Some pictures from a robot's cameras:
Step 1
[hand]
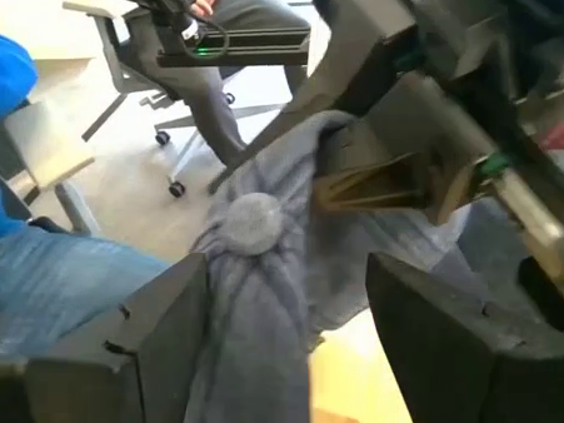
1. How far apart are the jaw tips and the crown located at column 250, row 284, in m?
0.013
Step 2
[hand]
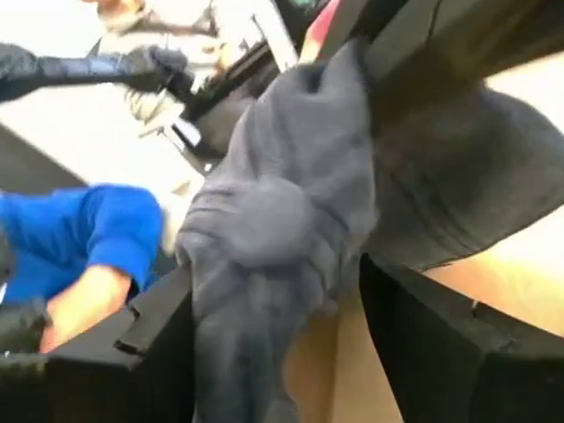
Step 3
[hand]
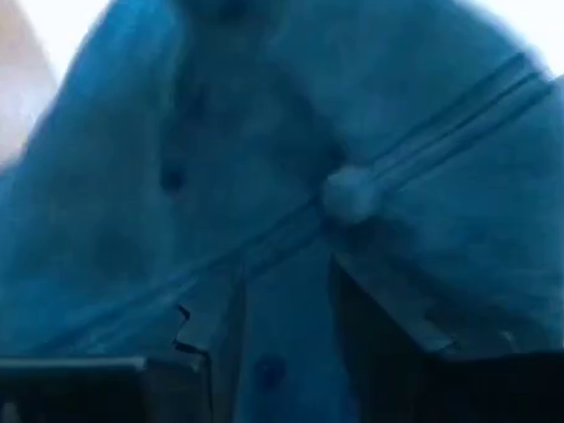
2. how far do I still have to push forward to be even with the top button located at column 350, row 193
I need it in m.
0.010
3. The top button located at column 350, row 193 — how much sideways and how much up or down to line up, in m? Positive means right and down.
(+0.017, -0.017)
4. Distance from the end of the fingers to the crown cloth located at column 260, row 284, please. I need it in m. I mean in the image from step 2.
0.028
